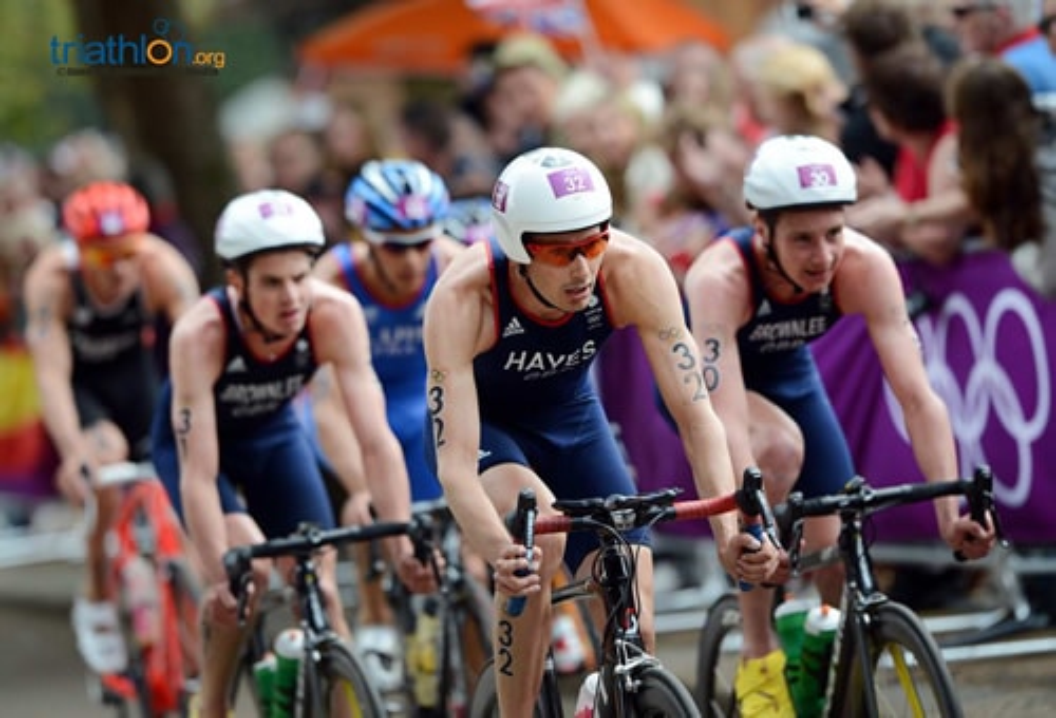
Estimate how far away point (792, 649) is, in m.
15.21
